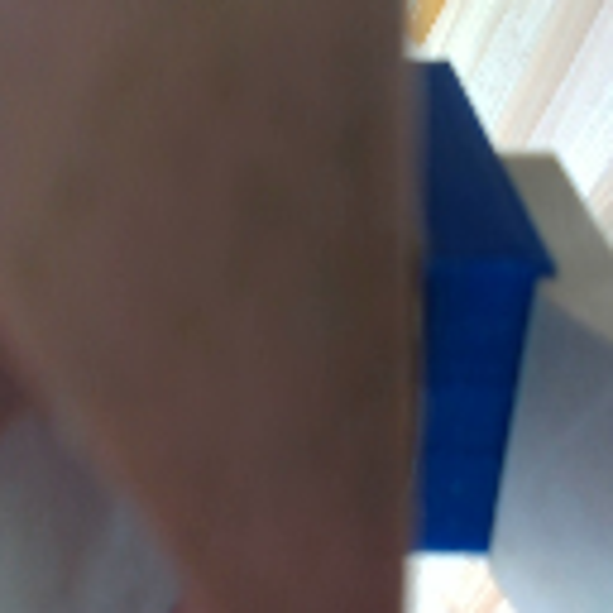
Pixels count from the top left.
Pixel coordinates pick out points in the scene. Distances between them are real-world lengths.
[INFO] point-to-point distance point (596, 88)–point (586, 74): 0.013 metres
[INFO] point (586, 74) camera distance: 0.511 metres
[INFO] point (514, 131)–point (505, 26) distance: 0.070 metres
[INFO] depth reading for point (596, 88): 0.514 metres
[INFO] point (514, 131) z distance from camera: 0.540 metres
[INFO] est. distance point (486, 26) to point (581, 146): 0.119 metres
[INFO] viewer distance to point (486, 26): 0.513 metres
